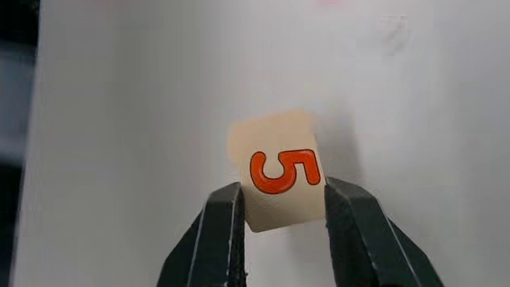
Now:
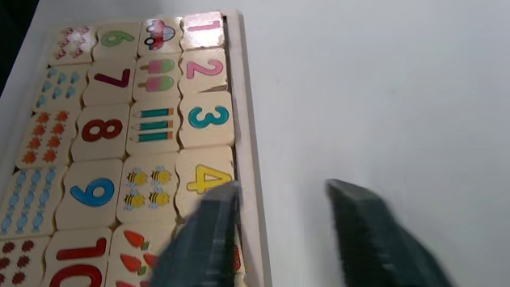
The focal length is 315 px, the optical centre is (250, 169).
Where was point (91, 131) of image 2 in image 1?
out of view
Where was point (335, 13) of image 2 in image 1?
out of view
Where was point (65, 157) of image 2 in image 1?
out of view
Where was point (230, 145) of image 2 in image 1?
out of view
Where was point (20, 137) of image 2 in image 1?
out of view
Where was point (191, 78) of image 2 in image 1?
out of view
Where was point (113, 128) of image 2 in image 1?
out of view
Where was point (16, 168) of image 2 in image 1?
out of view
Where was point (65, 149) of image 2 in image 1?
out of view
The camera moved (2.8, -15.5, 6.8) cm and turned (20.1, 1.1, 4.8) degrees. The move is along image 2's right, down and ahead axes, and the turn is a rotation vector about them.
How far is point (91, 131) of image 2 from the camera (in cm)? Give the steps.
In image 1: out of view, so can't triangulate
Estimated depth ≈ 16.6 cm
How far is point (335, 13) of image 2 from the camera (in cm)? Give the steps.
In image 1: out of view, so can't triangulate
Estimated depth ≈ 20.6 cm
